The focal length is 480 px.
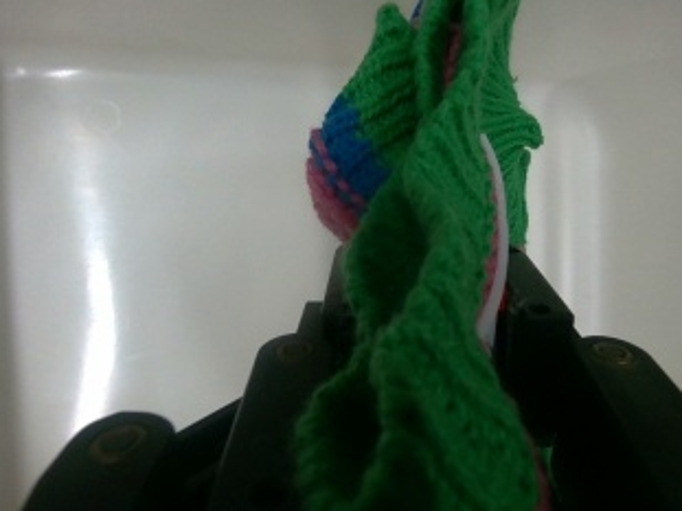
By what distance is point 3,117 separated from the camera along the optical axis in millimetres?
165

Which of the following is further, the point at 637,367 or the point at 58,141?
the point at 58,141

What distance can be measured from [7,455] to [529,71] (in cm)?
24.4

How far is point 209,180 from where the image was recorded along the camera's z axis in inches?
7.03

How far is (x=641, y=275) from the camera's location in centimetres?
20.3

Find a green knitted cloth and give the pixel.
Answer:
(430, 279)

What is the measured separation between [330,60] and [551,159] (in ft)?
0.342

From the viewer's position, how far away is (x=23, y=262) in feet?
0.553

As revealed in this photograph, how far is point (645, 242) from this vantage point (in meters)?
0.200

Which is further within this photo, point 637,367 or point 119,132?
point 119,132

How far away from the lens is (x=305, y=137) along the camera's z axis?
0.603 feet

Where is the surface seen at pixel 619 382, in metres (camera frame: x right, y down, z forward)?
(0.038, 0.017, 0.062)

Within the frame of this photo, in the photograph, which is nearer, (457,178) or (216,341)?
(457,178)

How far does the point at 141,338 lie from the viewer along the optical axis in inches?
6.98

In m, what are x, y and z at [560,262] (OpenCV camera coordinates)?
(0.099, 0.003, 0.208)

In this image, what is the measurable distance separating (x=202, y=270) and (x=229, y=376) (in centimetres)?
4.1

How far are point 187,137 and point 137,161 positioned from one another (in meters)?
0.019

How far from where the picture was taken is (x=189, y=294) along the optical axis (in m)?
0.179
